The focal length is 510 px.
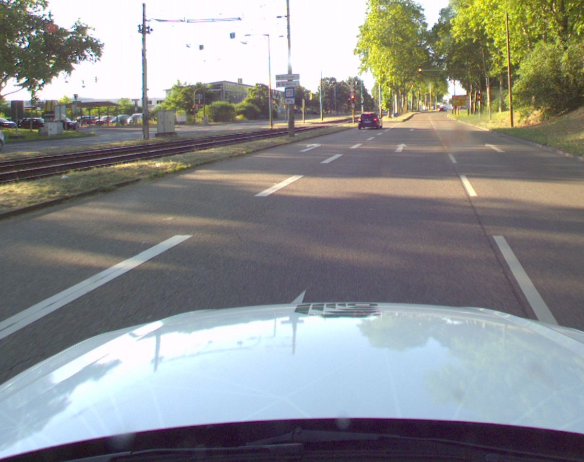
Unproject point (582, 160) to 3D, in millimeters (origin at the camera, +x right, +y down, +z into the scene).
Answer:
(8464, -1940, 14086)

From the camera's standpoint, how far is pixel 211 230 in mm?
6790

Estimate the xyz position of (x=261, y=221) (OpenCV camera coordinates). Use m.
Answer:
(-0.41, -0.16, 7.25)

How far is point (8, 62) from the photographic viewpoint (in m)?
43.4

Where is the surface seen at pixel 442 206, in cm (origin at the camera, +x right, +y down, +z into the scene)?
(237, -37, 793)

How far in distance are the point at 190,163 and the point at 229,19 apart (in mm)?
16702

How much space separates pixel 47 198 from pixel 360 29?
234 ft

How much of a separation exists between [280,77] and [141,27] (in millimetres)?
9120

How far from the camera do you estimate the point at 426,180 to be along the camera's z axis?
36.2 ft

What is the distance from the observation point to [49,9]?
56357mm

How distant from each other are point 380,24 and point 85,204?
68.9 metres

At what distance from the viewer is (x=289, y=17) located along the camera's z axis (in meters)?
26.8

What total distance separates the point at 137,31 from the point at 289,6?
9163 mm

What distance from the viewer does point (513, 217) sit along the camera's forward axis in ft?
23.0

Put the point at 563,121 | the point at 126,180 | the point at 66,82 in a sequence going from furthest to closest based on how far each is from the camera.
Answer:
1. the point at 66,82
2. the point at 563,121
3. the point at 126,180

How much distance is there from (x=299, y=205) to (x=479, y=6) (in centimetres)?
4557

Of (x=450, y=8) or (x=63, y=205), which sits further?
(x=450, y=8)

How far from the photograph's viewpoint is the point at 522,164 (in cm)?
1333

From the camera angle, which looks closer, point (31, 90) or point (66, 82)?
point (31, 90)

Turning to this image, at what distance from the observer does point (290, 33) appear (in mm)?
26991

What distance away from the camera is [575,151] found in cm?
1562

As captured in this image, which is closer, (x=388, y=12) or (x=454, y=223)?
(x=454, y=223)

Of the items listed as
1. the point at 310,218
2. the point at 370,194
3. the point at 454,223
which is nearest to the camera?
the point at 454,223
